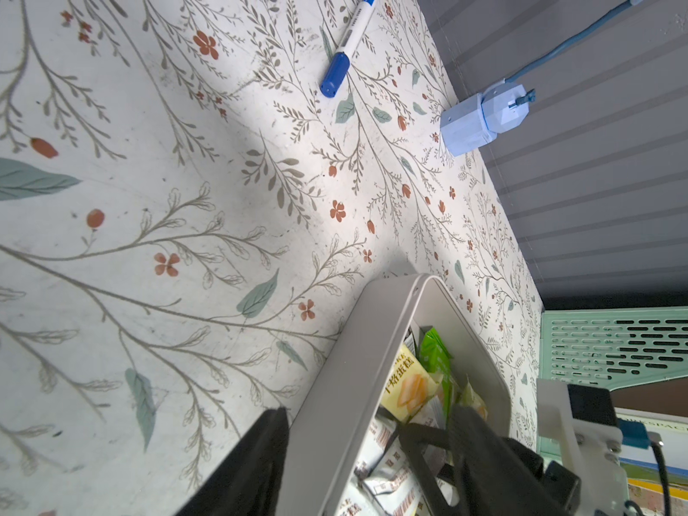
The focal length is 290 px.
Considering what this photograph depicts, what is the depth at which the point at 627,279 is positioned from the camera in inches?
19.89

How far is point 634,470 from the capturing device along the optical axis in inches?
18.96

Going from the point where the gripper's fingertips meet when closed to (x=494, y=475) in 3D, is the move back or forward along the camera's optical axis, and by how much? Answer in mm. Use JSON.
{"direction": "back", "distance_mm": 33}

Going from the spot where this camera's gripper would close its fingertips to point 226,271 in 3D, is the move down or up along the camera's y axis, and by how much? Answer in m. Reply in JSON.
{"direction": "up", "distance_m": 0.043}

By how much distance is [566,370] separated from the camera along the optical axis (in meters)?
0.495

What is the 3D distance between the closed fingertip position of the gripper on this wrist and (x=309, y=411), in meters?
0.101

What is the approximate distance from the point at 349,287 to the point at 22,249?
0.565ft

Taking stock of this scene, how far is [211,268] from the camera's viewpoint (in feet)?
0.545

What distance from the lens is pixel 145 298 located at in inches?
5.70

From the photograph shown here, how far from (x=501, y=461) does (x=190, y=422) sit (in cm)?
14.4

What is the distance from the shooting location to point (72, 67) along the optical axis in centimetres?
13.9

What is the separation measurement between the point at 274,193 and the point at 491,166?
448 mm

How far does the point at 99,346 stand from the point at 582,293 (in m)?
0.746

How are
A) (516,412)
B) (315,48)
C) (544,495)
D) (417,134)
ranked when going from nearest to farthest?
(544,495), (315,48), (417,134), (516,412)

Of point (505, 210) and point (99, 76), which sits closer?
point (99, 76)

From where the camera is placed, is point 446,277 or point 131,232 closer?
point 131,232

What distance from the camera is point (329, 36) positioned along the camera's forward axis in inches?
10.10

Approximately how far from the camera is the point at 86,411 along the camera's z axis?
126 mm

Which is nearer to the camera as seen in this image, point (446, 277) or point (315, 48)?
point (315, 48)

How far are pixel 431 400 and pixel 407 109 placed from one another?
28.7 centimetres

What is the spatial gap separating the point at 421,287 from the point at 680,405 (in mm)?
494

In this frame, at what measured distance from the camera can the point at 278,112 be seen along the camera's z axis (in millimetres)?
210

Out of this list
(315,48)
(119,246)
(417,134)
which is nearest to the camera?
(119,246)

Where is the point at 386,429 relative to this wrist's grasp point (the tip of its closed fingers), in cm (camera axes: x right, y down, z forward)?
(2.5, 6.6, 11.4)

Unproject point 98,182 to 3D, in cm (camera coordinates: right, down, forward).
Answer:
(-11.1, -3.2, 13.9)

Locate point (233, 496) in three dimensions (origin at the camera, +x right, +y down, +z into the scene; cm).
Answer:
(-2.3, 4.7, 6.2)

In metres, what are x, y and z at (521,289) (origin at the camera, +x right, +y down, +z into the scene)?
(0.336, 0.055, 0.521)
